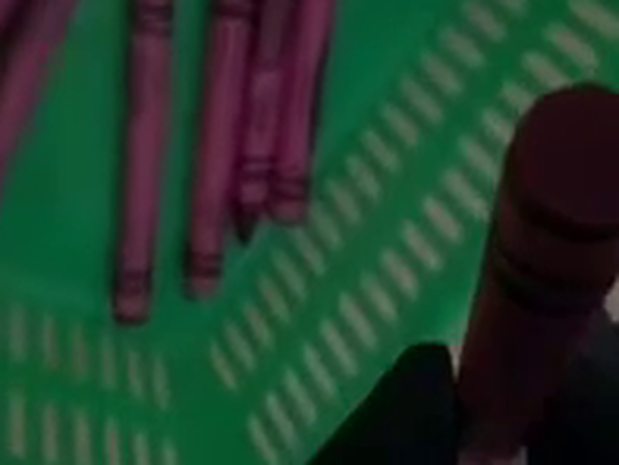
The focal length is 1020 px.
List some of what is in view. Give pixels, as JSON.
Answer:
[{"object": "dark red crayon", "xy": [542, 274]}]

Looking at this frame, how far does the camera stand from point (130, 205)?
0.217 m

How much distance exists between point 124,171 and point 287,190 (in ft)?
0.116

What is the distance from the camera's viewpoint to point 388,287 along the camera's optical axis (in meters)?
0.208

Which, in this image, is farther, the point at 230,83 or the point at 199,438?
the point at 199,438

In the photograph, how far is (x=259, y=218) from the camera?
0.231 m

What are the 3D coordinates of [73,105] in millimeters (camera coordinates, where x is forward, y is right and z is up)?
(210, -47, 26)

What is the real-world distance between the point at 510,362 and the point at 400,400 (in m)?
0.013

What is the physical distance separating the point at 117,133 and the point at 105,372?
5.3 centimetres

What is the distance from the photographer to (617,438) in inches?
3.11

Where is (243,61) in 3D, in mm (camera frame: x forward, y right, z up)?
(207, -13, 35)

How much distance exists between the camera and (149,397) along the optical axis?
0.763 feet

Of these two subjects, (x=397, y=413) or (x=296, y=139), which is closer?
(x=397, y=413)

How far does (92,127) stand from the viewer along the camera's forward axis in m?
0.213

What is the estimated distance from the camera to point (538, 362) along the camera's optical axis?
0.078 metres

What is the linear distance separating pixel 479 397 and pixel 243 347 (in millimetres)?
152

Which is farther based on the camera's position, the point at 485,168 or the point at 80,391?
the point at 80,391

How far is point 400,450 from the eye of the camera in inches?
3.05
